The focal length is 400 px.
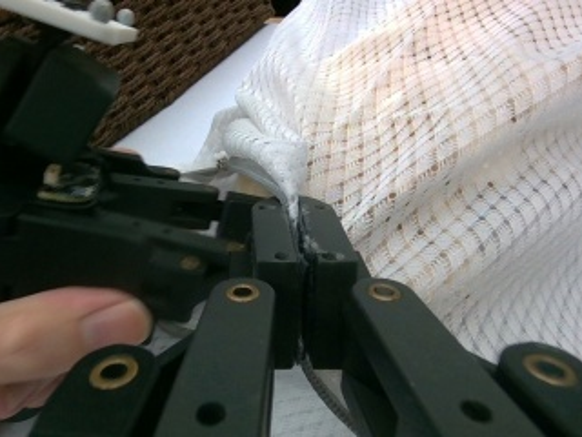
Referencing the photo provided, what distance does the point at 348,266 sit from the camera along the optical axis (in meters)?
0.099

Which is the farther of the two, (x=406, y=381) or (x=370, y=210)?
(x=370, y=210)

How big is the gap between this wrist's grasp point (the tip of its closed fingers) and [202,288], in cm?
3.0

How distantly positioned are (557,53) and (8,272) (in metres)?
0.208

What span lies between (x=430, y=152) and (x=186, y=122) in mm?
234

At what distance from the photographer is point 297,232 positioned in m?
0.124

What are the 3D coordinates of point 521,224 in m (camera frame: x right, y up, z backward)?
(0.087, -0.002, -0.155)

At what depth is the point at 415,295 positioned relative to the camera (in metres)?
0.089

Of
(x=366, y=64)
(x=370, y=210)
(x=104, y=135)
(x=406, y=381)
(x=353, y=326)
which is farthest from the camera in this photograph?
(x=104, y=135)

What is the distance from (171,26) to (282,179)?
26.4 cm

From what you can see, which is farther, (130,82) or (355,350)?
(130,82)

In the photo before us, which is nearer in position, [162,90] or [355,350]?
[355,350]

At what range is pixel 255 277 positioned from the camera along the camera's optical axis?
101 mm

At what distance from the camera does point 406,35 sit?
19.2 centimetres

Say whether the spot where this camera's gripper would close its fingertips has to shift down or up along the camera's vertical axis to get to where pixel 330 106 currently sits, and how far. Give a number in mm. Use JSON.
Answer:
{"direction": "up", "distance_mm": 58}

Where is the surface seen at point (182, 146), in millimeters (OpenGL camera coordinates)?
(-86, 57, -306)

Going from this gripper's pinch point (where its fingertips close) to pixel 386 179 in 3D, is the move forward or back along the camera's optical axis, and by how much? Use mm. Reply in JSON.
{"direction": "forward", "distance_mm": 39}

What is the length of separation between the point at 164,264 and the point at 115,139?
0.260m

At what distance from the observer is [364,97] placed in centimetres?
17.5

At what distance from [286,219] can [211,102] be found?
252mm

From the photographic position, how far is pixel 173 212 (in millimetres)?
164

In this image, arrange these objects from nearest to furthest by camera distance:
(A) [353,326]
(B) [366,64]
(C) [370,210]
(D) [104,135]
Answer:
(A) [353,326], (C) [370,210], (B) [366,64], (D) [104,135]

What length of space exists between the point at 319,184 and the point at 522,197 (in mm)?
80

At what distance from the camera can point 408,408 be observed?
0.064 metres

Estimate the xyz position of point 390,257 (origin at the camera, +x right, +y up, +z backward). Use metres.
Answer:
(0.036, -0.014, -0.149)

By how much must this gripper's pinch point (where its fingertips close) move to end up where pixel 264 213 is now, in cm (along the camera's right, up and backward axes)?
(-1.0, 1.0, -1.3)

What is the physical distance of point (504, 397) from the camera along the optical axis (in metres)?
0.062
